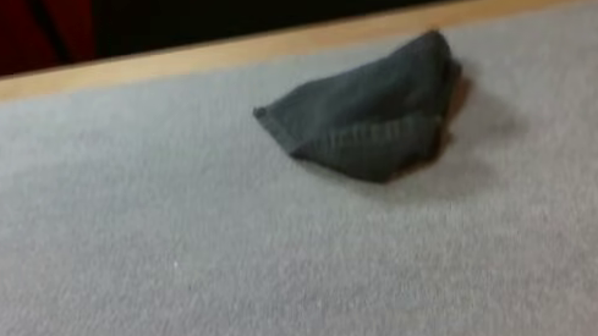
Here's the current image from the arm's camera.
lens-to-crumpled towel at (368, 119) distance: 0.601 m
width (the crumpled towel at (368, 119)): 0.147 m
